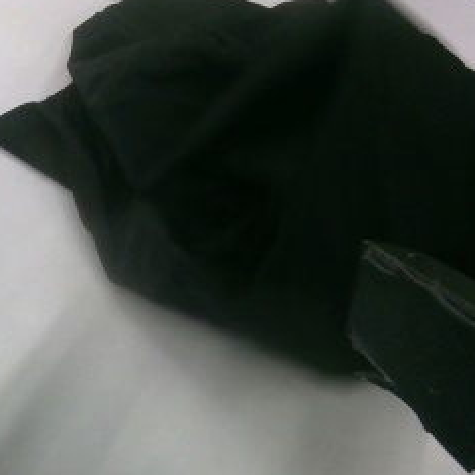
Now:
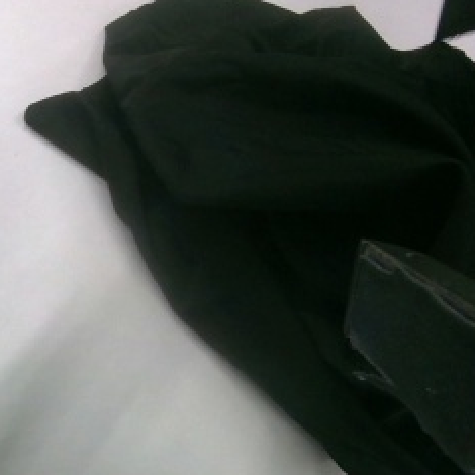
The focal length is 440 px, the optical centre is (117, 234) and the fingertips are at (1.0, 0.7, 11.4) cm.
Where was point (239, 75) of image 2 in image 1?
[203, 66]
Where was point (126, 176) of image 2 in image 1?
[89, 184]
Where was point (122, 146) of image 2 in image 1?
[88, 155]
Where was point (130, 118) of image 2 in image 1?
[96, 117]
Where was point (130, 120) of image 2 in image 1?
[96, 119]
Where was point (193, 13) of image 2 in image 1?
[158, 10]
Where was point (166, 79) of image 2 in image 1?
[132, 71]
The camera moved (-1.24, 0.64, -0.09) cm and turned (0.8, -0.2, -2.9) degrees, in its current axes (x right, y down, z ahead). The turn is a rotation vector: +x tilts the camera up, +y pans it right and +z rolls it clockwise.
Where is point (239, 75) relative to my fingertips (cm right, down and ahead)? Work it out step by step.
Same point in image 1: (203, 66)
Lens distortion: small
Without the rotation = (203, 66) rotated by (-0.8, 0.2, 2.9) degrees = (212, 77)
Disparity in x = 212 − 239 = -27 px
Pixels from centre = 212 − 117 = 95 px
Depth = (focal length × move right − pixels from centre × move ahead) ÷ disparity = (440 × (-1.24) − 95 × (-0.09)) ÷ (-27) = (-545.6 − (-8.55)) ÷ (-27) = -537.05 ÷ (-27) = 19.9 cm
Right of the camera = (x − centre x) × depth ÷ focal length = (239 − 117) × 19.9 ÷ 440 = 5.5 cm
Down from the camera = (y − centre y) × depth ÷ focal length = (75 − 234) × 19.9 ÷ 440 = -7.2 cm
From the fingertips = (right, down, depth) − fingertips = (5.5, -7.2, 19.9) − (1.0, 0.7, 11.4) = (4.5, -7.9, 8.5) cm
Between the fingers? no
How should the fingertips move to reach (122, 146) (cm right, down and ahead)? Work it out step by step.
Same point in image 1: (88, 155)
Lens distortion: small
Without the rotation = (88, 155) rotated by (-0.8, 0.2, 2.9) degrees = (93, 160)
Disparity in x = 93 − 122 = -29 px
Pixels from centre = 93 − 117 = -24 px
Depth = (focal length × move right − pixels from centre × move ahead) ÷ disparity = (440 × (-1.24) − (-24) × (-0.09)) ÷ (-29) = (-545.6 − 2.16) ÷ (-29) = -547.76 ÷ (-29) = 18.9 cm
Right of the camera = (x − centre x) × depth ÷ focal length = (122 − 117) × 18.9 ÷ 440 = 0.2 cm
Down from the camera = (y − centre y) × depth ÷ focal length = (146 − 234) × 18.9 ÷ 440 = -3.8 cm
From the fingertips = (right, down, depth) − fingertips = (0.2, -3.8, 18.9) − (1.0, 0.7, 11.4) = (-0.8, -4.5, 7.5) cm
Between the fingers? no
